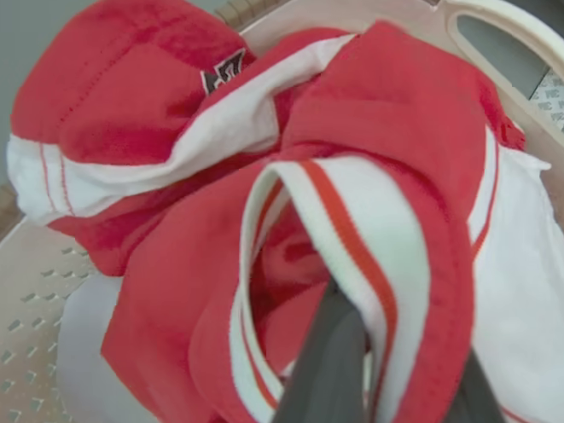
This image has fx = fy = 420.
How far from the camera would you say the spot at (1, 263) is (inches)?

It's about 7.3in away.

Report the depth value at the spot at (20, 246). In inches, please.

Its depth is about 7.5in.

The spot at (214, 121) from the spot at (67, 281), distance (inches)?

I'd say 4.8in.

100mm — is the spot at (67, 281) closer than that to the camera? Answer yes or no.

no

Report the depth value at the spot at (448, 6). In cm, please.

16.8cm, roughly.

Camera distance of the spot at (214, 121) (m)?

Approximately 0.164m.

